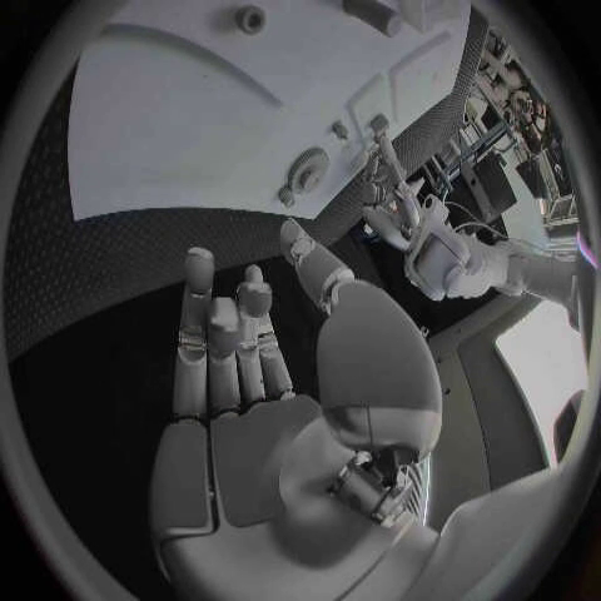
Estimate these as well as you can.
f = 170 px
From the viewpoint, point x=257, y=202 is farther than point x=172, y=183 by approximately 0.10 m.
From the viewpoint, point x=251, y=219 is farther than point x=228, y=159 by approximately 0.10 m.
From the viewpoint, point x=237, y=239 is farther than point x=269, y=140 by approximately 0.12 m.
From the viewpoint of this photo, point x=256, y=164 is 0.15 m away.
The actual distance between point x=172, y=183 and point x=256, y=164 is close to 0.08 m.
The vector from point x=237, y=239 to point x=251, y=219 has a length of 0.04 m.
